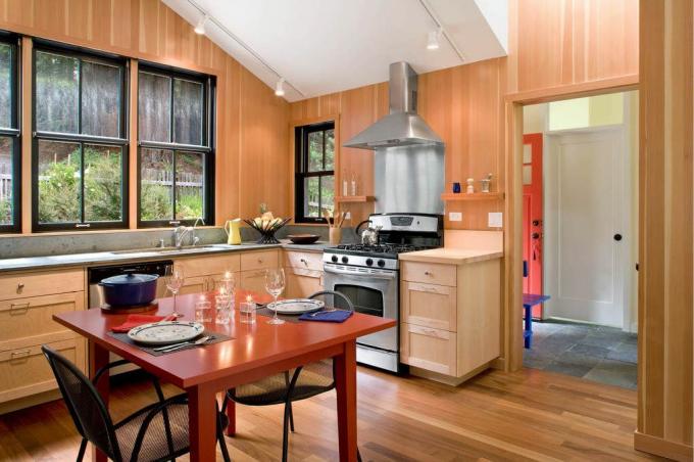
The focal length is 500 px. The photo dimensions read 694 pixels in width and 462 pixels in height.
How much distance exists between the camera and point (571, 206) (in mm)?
5598

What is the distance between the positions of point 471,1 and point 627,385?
293cm

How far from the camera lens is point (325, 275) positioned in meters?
4.24

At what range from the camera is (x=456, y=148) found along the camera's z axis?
4.16 meters

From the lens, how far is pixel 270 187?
5.41 m

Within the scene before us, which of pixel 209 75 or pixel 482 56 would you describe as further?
pixel 209 75

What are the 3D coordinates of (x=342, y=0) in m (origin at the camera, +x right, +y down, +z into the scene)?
(-0.04, -1.79, 3.86)

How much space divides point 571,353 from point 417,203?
1.87 meters

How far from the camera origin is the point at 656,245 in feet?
8.39

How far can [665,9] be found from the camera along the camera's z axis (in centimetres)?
250

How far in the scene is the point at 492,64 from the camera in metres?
3.91

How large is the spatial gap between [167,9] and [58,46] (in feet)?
3.33

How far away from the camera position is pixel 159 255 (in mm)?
3715

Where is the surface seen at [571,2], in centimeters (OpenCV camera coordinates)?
(160, -163, 354)

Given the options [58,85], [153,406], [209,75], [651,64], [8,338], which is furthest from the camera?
[209,75]

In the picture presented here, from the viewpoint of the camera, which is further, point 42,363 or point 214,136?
point 214,136

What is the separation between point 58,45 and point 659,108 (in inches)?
163

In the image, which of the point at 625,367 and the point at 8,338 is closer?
the point at 8,338

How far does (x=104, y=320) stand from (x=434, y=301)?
87.3 inches

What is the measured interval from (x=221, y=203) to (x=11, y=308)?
2.17 metres

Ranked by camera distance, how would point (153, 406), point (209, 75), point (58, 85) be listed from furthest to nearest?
point (209, 75) > point (58, 85) > point (153, 406)

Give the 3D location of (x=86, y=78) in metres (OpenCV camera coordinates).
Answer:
(-2.13, -1.25, 4.04)

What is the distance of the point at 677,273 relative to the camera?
8.19ft
